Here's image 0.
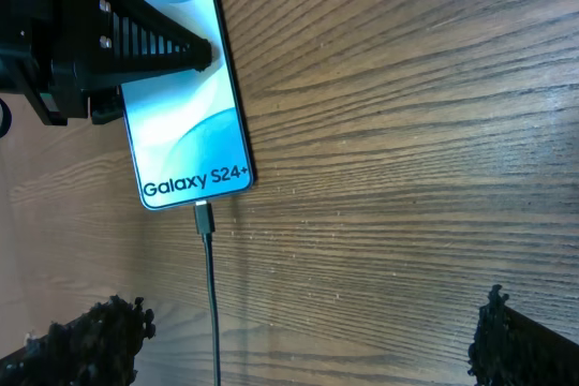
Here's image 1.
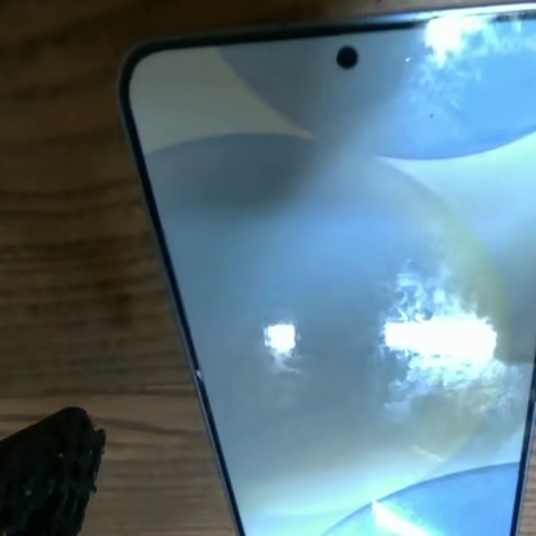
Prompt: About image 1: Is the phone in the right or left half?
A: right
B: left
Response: A

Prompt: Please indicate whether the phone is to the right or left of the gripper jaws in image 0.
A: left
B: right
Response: A

